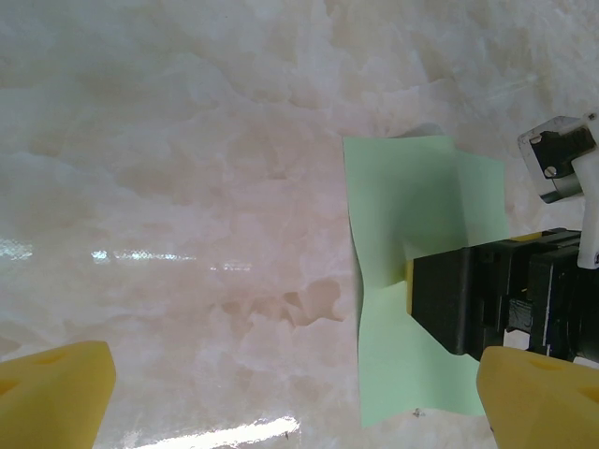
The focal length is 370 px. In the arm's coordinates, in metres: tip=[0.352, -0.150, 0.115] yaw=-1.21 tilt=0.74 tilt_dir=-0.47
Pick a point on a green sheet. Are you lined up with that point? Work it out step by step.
Green sheet: pixel (425, 198)
Spot straight below the gripper: (178, 300)
Error right in the picture ≈ 0.176 m
Error up in the picture ≈ 0.059 m
Picture right, in the arm's axes = (cos(yaw), sin(yaw)) = (cos(-1.21), sin(-1.21)) = (0.353, -0.936)
Picture up, in the arm's axes = (-sin(yaw), cos(yaw)) = (0.936, 0.353)
Move = error right * picture right + error up * picture up = 0.176 * (0.353, -0.936) + 0.059 * (0.936, 0.353) = (0.117, -0.144) m
Goal = tip + move = (0.352, -0.150) + (0.117, -0.144) = (0.469, -0.294) m
Distance to move = sqrt(0.117^2 + (-0.144)^2) = 0.186 m
Lined up (within 0.02 m)? 0.186 >= 0.02, so no
